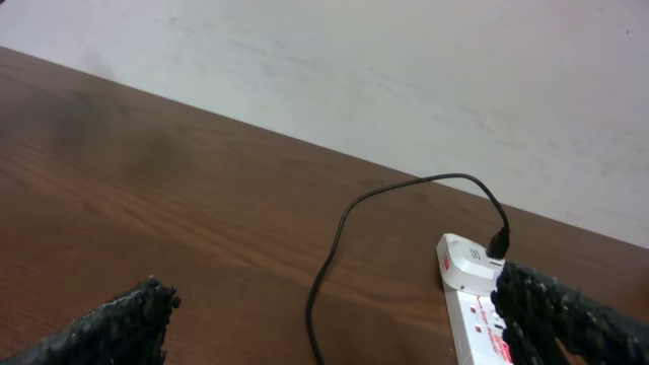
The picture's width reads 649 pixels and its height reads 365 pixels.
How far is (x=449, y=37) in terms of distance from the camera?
512mm

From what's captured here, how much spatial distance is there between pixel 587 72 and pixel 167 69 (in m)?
0.720

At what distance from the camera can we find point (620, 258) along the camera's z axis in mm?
513

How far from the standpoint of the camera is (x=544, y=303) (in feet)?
0.238

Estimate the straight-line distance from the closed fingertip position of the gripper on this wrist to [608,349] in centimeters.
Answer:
6.3

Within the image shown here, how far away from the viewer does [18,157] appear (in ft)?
1.272

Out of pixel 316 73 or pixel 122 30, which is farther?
pixel 122 30

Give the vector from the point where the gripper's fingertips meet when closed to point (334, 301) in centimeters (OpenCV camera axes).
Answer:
(1.2, 8.0, 21.9)

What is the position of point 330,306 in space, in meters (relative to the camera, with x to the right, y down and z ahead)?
(0.008, 0.117, 0.307)

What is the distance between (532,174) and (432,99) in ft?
0.735

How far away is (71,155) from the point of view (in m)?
0.415

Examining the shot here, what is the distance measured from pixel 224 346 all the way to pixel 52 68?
702 mm

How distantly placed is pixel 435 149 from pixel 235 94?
0.389 metres

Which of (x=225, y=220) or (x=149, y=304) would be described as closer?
(x=149, y=304)

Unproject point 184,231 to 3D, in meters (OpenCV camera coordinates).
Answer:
(-0.145, 0.054, 0.347)

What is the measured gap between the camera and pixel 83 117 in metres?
0.507

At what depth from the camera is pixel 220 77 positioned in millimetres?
624

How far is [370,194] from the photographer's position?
0.504m

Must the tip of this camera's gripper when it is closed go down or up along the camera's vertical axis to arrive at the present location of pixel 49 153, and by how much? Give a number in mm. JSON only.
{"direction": "up", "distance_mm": 69}

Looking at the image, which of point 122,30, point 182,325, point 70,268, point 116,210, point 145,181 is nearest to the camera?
point 182,325

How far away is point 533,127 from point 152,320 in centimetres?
61.7

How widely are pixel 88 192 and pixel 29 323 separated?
168mm

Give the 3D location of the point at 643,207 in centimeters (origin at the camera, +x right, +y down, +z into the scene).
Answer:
(55.0, 4.5, 55.8)

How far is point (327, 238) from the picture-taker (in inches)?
15.38

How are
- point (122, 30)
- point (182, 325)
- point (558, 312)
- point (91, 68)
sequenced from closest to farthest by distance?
point (558, 312) → point (182, 325) → point (122, 30) → point (91, 68)

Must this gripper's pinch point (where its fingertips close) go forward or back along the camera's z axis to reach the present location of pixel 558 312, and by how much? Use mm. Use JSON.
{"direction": "back", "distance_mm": 26}

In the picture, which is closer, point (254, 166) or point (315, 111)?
point (254, 166)
